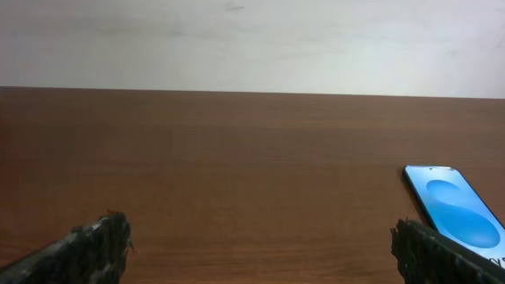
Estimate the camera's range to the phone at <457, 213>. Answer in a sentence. I'd say 32.4 cm.
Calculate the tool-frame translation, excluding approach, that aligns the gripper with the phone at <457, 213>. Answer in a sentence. You'd move 21.6 cm to the right and 15.5 cm down.
